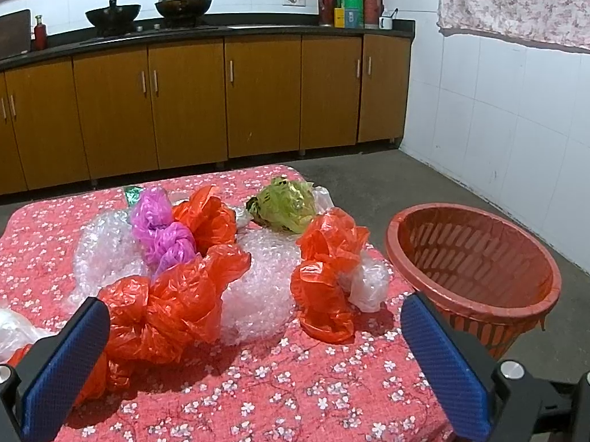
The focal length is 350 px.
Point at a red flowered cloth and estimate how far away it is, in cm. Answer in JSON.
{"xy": [234, 441], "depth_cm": 21.5}
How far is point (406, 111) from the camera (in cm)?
205.0
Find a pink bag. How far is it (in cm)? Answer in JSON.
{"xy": [160, 228], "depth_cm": 36.7}
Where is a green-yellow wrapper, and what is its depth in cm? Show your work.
Location: (283, 202)
Edges: (277, 231), (286, 178)
Size in pixels = √((286 - 277)² + (231 - 178)²) = 54 px
Actual size ≈ 6.7 cm
Depth = focal length × actual size / size in pixels = 350 × 6.7 / 54 = 43.4 cm
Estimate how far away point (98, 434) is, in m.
0.21
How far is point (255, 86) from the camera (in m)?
1.74
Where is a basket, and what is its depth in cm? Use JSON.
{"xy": [474, 259], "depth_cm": 52.7}
